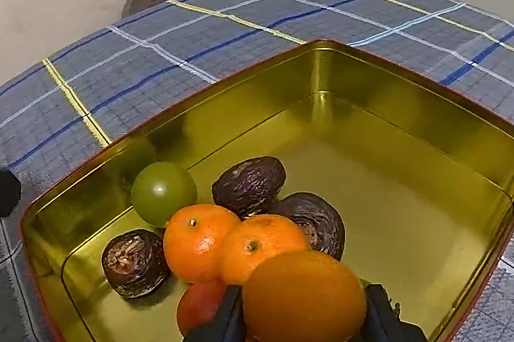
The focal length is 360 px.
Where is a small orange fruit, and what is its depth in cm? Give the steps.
Position in the image: (261, 238)
Endpoints: (222, 264), (294, 224)
Size in pixels = sqrt((294 - 222)^2 + (264 - 224)^2) = 82 px
Real size ≈ 3.3 cm
Distance = focal length * real size / size in pixels = 360 * 3.3 / 82 = 14.5 cm
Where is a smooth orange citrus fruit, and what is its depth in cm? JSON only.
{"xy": [305, 303], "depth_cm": 9.7}
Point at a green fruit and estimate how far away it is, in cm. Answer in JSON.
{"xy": [161, 189], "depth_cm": 17.1}
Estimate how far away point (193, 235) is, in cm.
15.1
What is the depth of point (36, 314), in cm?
15.3
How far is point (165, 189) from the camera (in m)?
0.17
